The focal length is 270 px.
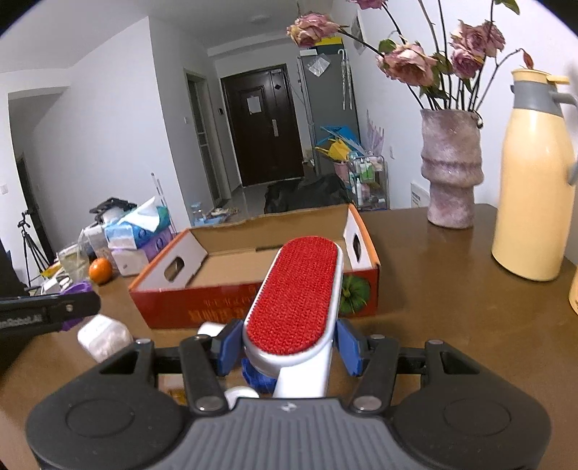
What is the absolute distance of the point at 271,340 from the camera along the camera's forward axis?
4.92 inches

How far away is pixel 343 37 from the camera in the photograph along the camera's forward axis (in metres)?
2.122

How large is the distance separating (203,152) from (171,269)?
3485mm

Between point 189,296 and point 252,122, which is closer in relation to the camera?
point 189,296

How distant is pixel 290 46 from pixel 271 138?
69.46 inches

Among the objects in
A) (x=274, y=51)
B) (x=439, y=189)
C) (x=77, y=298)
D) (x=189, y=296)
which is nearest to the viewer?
(x=77, y=298)

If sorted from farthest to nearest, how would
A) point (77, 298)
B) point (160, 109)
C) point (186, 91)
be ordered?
1. point (186, 91)
2. point (160, 109)
3. point (77, 298)

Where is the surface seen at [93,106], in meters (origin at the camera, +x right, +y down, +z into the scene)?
(-2.316, -1.806, 2.116)

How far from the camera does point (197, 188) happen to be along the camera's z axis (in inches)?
122.35

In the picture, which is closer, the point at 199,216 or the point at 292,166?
the point at 199,216

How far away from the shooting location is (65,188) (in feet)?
8.476

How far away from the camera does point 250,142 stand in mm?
4401

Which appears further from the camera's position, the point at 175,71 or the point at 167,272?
the point at 175,71

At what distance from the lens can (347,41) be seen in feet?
6.677

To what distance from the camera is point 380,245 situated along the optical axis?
472 mm

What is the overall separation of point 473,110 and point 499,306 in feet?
1.164

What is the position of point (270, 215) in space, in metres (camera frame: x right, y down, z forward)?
(-0.037, -0.084, 0.498)

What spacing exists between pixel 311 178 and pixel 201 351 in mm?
1601

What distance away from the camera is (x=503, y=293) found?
11.32 inches

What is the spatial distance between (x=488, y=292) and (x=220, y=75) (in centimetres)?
500.9

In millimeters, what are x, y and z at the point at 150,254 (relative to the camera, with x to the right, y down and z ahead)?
(-303, -14, 529)

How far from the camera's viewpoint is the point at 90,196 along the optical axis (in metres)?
2.641

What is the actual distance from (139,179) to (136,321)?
280.0 cm
